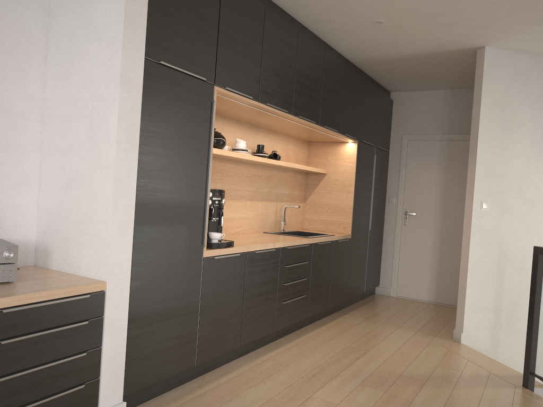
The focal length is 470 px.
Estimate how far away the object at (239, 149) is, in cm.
398.0
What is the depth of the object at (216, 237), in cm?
323.7
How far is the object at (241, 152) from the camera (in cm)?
398.1
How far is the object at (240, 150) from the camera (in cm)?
398.3
